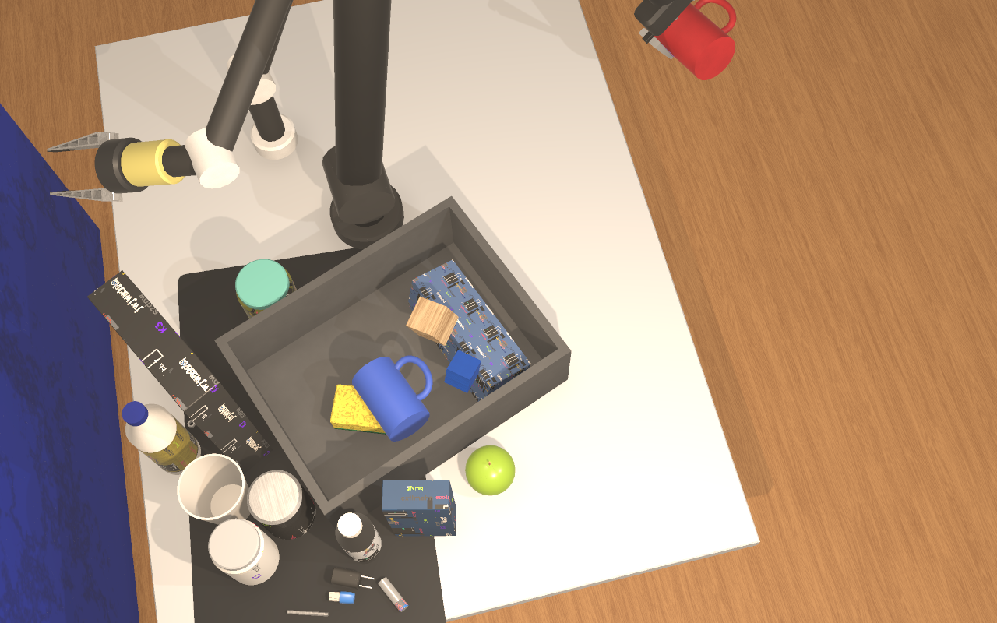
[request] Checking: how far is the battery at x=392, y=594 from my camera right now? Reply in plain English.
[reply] 4.7 feet from the camera.
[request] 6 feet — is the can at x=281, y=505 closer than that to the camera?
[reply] yes
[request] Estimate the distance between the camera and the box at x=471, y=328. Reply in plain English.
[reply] The box at x=471, y=328 sits about 5.0 feet away.
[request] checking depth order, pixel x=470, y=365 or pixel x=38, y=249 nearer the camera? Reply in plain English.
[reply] Pixel x=470, y=365.
